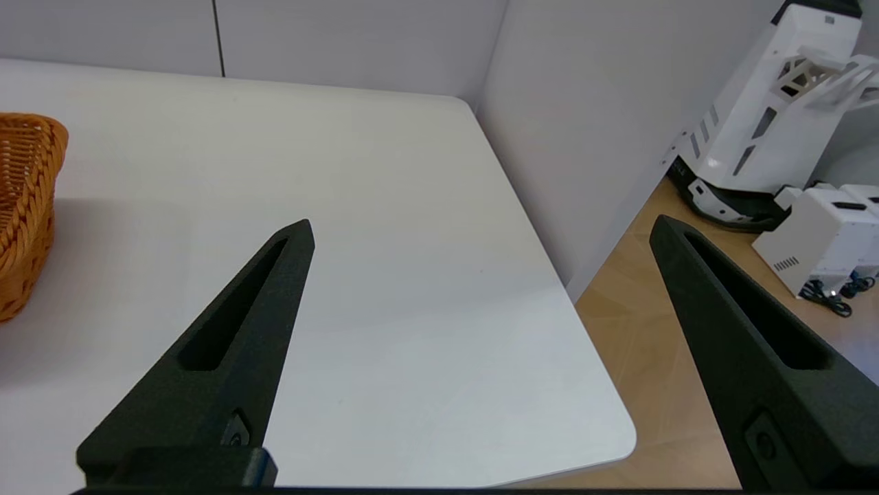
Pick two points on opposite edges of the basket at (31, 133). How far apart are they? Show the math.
Physical size ≈ 14.6 cm
Edges: (33, 115), (33, 284)
Size in the image = 284 − 115 = 169 px
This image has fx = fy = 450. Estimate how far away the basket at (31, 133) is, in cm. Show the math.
Depth = focal length × physical size / size in the image = 450 × 14.6 / 169 = 38.9 cm
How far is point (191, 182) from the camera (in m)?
0.49
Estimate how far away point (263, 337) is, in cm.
8.9
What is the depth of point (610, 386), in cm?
40.7
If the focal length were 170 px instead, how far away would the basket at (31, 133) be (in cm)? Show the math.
Depth = focal length × physical size / size in the image = 170 × 14.6 / 169 = 14.7 cm
